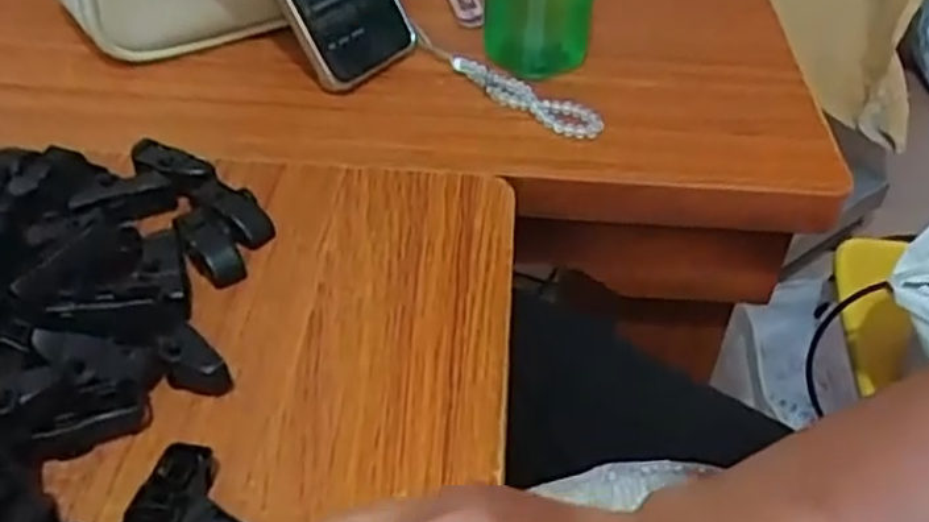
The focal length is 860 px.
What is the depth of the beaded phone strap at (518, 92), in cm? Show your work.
Endpoints: (417, 43), (603, 131)
Real size ≈ 13.4 cm
Size in the image = √((603 - 417)² + (131 - 43)²) = 206 px
Depth = focal length · real size / size in the image = 860 · 13.4 / 206 = 55.9 cm
